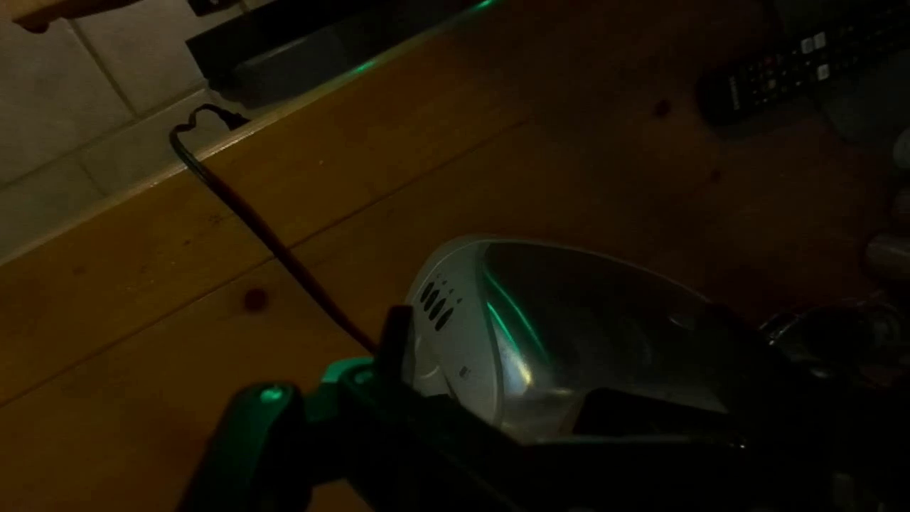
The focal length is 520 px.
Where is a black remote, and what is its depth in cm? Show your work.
Pixel: (772, 77)
Edge pixels: (798, 38), (817, 83)
Apparent span = sqrt((817 - 798)^2 + (83 - 38)^2) = 49 px
Real span ≈ 3.8 cm
Distance = focal length * real span / apparent span = 520 * 3.8 / 49 = 40.3 cm
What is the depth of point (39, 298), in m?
0.367
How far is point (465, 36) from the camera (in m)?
0.368
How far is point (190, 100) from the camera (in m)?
1.142
